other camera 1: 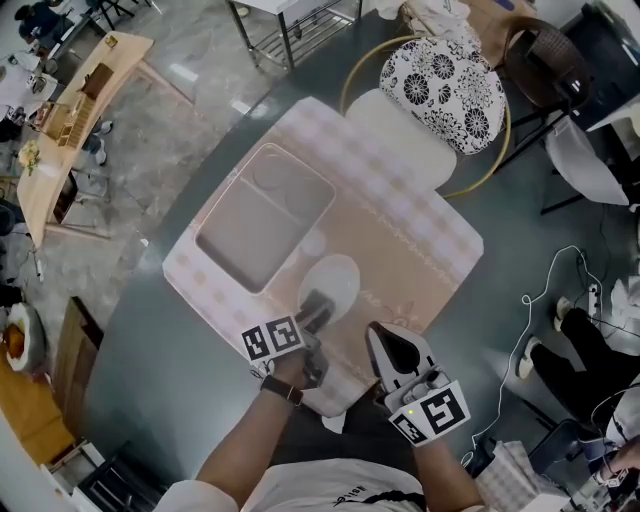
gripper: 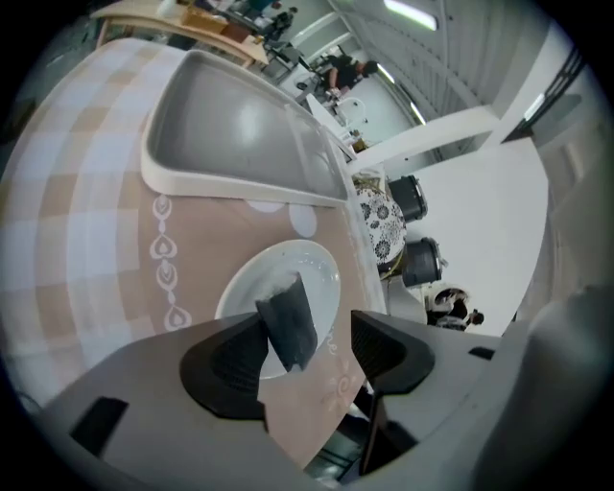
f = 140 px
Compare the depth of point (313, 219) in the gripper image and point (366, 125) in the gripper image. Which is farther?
point (366, 125) in the gripper image

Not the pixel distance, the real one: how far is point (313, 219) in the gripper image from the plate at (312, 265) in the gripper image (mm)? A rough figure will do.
75

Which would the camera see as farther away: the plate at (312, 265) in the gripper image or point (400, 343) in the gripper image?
plate at (312, 265) in the gripper image

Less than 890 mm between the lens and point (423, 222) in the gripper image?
No

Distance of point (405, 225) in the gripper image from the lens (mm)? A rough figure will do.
665

